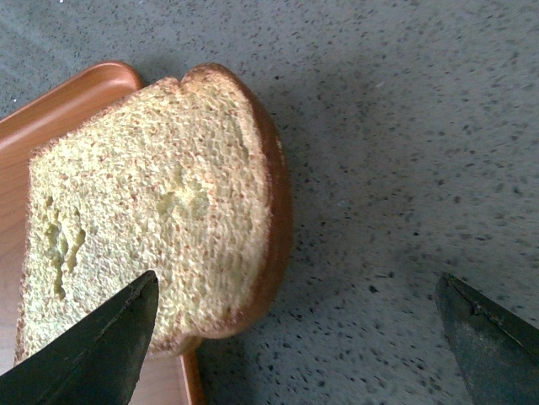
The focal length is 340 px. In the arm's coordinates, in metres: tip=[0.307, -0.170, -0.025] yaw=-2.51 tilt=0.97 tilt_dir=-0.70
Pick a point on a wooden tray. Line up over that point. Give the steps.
Wooden tray: pixel (169, 381)
Where the gripper would land: (320, 299)
Gap right in the image ≈ -0.067 m
Gap up in the image ≈ -0.033 m
Image right, in the arm's axes = (cos(yaw), sin(yaw)) = (cos(-2.51), sin(-2.51)) = (-0.807, -0.590)
Image up, in the arm's axes = (-sin(yaw), cos(yaw)) = (0.590, -0.807)
Move = gap right × image right + gap up × image up = -0.067 × (-0.807, -0.590) + (-0.033) × (0.590, -0.807) = (0.035, 0.066) m
Goal = tip + move = (0.307, -0.170) + (0.035, 0.066) = (0.342, -0.104) m
Distance to move = √(0.035² + 0.066²) = 0.075 m
Lined up already (within 0.02 m)? 0.075 ≥ 0.02, so no
